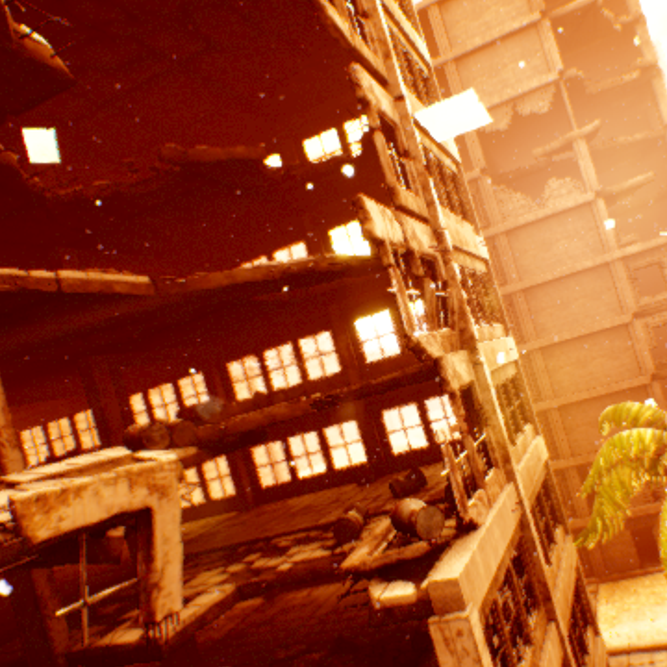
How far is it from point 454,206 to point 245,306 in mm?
6078

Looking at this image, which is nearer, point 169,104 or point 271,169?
point 271,169

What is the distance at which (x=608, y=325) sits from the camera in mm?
27233

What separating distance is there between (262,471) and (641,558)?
58117mm

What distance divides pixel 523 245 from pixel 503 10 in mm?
11917

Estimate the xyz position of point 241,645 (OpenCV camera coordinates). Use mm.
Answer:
(-2371, 8549, 16618)

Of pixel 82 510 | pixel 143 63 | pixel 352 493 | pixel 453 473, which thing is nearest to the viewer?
pixel 82 510

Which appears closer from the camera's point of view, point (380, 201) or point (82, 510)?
point (82, 510)

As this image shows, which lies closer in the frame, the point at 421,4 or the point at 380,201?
the point at 380,201

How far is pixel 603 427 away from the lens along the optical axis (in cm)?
1697

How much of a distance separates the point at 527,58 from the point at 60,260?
2386 cm

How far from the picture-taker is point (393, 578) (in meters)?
9.01

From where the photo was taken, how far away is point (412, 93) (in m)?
14.7

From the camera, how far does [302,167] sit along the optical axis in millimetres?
16110

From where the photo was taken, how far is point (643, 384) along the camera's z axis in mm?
26588

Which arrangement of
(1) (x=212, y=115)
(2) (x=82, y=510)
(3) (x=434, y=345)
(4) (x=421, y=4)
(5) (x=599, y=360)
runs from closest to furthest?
(2) (x=82, y=510) < (3) (x=434, y=345) < (1) (x=212, y=115) < (5) (x=599, y=360) < (4) (x=421, y=4)

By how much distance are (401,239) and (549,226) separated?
69.4ft

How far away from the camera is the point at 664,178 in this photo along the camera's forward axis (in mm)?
34715

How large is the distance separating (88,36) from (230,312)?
6.70 meters

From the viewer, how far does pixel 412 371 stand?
13117 millimetres

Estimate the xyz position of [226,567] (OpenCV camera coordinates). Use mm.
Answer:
(-2221, 5157, 13447)

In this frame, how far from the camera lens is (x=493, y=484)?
11036 mm

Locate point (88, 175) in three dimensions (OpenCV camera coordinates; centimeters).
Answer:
(-744, -495, 2029)
